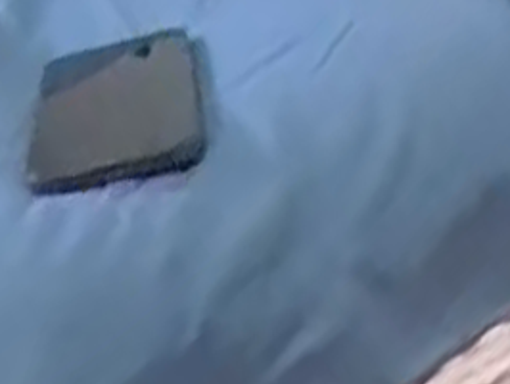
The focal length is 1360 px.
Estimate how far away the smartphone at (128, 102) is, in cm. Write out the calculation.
Opposite edges: (32, 121), (206, 121)
True span parallel to the image plane ≈ 8.2 cm
Span in the image = 206 − 32 = 174 px
Distance from the camera = focal length × true span ÷ span in the image = 1360 × 8.2 ÷ 174 = 64.1 cm
